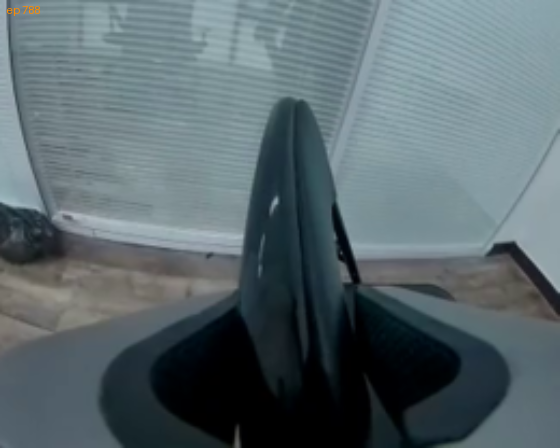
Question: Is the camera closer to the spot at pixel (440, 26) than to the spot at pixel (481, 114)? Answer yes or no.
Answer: Yes

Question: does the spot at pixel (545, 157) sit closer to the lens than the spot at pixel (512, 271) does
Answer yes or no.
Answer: Yes

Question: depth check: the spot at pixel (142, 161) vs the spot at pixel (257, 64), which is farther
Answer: The spot at pixel (142, 161)

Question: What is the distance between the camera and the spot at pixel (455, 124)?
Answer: 761 mm

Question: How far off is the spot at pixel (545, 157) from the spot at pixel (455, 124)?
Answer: 712 mm

